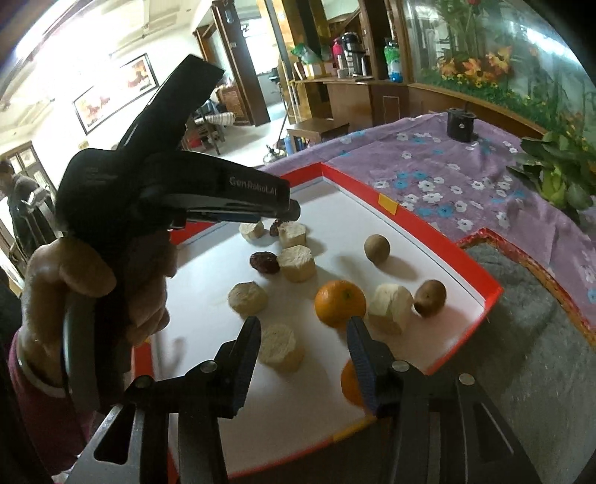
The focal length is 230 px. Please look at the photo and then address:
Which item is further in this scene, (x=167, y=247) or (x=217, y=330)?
(x=217, y=330)

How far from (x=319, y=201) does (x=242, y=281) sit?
129 millimetres

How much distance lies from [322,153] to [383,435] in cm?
37.1

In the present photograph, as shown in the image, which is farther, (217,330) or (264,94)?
(264,94)

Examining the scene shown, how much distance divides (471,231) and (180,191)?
9.97 inches

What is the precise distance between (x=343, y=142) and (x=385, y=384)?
0.385 m

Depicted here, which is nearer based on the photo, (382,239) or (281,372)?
(281,372)

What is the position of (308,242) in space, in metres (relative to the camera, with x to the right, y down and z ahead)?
(0.008, -0.021, 0.218)

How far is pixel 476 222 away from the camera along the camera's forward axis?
19.7 cm

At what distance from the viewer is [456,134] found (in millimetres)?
324

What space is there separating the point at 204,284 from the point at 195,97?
0.552 feet

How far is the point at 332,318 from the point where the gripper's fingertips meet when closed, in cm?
2.1

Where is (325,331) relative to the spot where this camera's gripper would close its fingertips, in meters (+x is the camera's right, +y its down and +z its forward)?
(0.016, 0.010, 0.025)

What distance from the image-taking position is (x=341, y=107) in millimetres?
1341

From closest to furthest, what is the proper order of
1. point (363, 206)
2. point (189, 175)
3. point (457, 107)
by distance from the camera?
point (189, 175) → point (363, 206) → point (457, 107)

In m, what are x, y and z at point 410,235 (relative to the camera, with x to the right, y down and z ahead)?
(0.101, -0.027, 0.193)

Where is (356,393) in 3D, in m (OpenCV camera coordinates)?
(0.030, 0.070, 0.108)

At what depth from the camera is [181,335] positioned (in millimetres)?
174

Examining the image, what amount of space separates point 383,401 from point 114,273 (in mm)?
123

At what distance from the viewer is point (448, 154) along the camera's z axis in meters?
0.298

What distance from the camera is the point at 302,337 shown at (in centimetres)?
15.5

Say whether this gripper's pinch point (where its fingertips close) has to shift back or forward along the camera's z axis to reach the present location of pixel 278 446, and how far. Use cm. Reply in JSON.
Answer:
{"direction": "back", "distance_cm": 2.2}

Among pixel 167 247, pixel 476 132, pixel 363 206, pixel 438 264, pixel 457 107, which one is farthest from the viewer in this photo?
pixel 457 107

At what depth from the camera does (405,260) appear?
0.182 m

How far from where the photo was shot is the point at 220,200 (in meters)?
0.092

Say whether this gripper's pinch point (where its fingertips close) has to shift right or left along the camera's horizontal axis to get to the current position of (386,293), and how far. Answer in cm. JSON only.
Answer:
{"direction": "right", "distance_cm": 5.3}

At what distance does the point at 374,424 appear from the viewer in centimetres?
11.1
